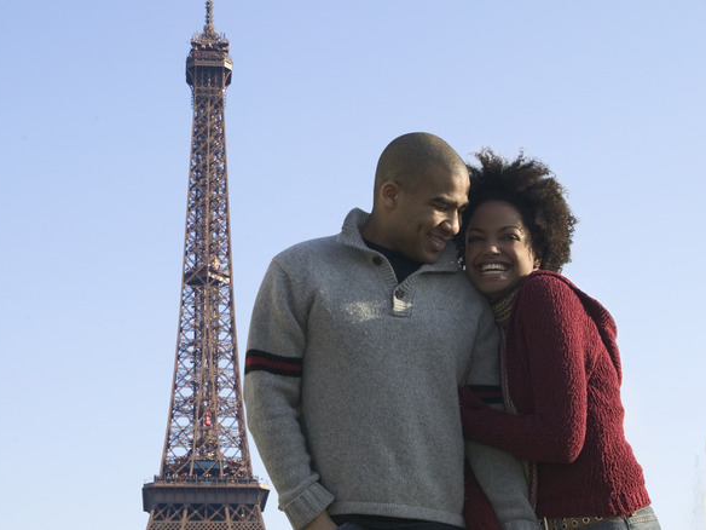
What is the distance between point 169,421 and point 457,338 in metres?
56.9

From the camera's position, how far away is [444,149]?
203 inches

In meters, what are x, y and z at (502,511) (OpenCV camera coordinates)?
(0.58, 0.95, 4.94)

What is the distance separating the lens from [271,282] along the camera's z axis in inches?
206

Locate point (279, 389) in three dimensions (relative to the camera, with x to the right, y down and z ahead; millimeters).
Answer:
(-288, 489, 5057)

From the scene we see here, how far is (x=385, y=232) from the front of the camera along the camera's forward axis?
535 centimetres

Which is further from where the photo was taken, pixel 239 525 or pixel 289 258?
pixel 239 525

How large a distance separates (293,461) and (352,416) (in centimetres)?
28

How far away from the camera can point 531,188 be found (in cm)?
554

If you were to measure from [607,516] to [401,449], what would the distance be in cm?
81

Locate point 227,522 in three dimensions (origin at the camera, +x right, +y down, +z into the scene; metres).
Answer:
(-5.63, 11.56, 57.74)

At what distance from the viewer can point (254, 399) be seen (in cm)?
506

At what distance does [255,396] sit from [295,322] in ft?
1.08

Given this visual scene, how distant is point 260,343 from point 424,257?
757 mm

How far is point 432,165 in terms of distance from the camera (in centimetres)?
509

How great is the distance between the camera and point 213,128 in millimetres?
65889

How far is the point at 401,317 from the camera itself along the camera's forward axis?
5.11 metres

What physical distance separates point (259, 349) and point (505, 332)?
39.5 inches

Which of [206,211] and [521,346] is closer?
[521,346]

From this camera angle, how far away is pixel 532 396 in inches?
196
